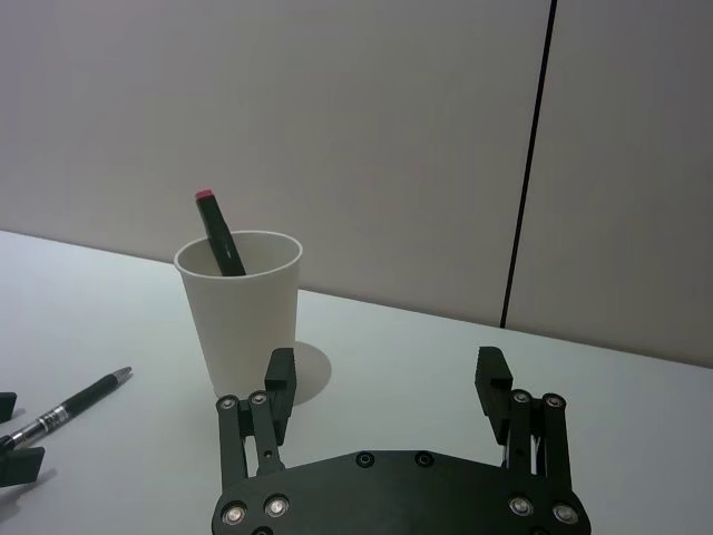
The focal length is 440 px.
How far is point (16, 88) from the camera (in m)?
0.558
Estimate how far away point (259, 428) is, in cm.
14.4
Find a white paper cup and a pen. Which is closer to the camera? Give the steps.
White paper cup: pixel (243, 314), depth ≈ 28.4 cm
Pen: pixel (80, 401), depth ≈ 31.7 cm
Comparison: 28.4 < 31.7
Answer: white paper cup
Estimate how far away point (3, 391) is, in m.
0.339
